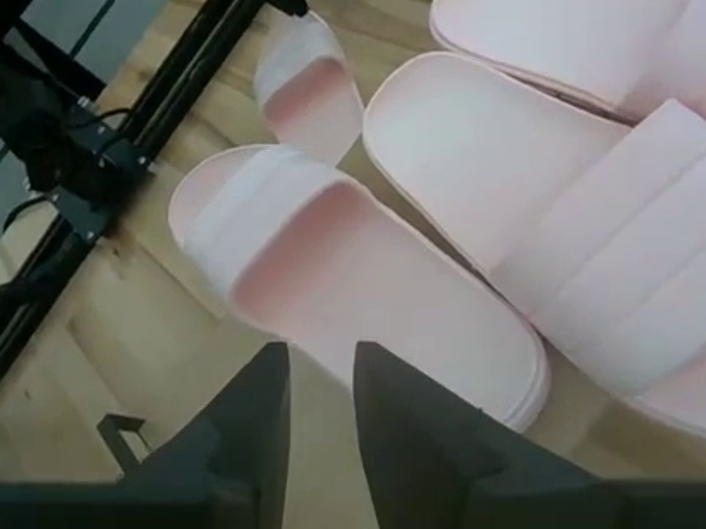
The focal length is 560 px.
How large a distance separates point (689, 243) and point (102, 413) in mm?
542

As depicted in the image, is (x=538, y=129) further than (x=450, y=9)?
No

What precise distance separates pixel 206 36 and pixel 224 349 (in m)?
0.41

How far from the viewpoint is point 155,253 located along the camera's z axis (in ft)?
1.98

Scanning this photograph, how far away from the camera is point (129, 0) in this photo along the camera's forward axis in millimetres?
2320

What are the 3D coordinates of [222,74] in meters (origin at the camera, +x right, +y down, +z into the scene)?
(-0.158, -0.229, 0.658)

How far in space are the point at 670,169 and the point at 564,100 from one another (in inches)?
3.12

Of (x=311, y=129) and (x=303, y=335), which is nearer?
(x=303, y=335)

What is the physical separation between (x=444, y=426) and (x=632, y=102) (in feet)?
0.76

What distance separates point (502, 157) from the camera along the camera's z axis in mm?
272

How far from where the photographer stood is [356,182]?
293mm

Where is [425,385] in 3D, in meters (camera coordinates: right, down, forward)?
(0.011, 0.018, 0.087)

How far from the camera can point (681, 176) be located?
0.22 meters

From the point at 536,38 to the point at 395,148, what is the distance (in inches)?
3.35

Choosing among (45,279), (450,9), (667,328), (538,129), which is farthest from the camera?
(45,279)

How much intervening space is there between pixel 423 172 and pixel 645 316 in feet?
0.40

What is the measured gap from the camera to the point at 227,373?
0.51 metres

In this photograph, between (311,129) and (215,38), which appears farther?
(215,38)

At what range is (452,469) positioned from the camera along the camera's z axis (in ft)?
0.22

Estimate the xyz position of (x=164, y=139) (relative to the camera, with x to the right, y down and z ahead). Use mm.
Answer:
(-233, -153, 661)

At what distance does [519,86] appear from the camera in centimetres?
28.2

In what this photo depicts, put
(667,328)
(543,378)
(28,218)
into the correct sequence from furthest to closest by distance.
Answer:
(28,218), (543,378), (667,328)

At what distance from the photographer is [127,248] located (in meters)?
0.63
